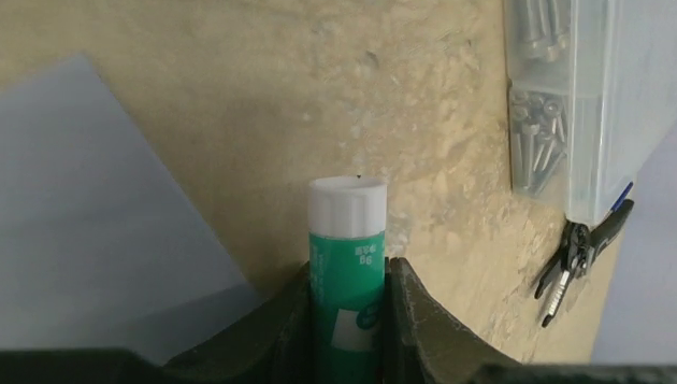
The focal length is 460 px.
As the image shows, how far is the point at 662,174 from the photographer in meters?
0.414

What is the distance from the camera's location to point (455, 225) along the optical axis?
207 millimetres

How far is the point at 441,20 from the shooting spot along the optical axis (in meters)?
0.164

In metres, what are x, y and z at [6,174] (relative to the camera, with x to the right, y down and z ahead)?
(-0.062, -0.003, 0.093)

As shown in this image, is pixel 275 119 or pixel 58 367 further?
pixel 275 119

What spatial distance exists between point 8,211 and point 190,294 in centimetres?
4.6

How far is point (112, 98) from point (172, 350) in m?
0.066

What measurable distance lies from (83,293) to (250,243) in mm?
42

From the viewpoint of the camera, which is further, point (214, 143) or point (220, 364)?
point (214, 143)

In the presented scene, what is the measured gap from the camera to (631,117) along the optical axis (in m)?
0.217

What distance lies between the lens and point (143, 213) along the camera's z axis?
112mm

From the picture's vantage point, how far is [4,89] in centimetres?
8.9

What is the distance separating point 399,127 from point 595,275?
32.7 centimetres

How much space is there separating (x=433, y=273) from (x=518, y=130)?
0.079 meters

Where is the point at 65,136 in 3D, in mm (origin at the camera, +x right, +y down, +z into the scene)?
(-54, -11, 97)

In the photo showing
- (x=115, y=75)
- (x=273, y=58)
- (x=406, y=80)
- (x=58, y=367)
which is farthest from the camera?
(x=406, y=80)

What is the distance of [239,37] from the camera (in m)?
0.116

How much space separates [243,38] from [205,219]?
47 mm

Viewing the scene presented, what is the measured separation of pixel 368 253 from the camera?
110 mm

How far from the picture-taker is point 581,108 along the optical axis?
7.11 inches

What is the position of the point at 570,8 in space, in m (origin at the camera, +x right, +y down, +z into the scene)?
(0.085, -0.068, 0.161)

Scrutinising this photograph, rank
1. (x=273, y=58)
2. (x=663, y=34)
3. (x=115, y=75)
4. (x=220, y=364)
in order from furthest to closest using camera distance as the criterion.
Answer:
(x=663, y=34), (x=273, y=58), (x=115, y=75), (x=220, y=364)
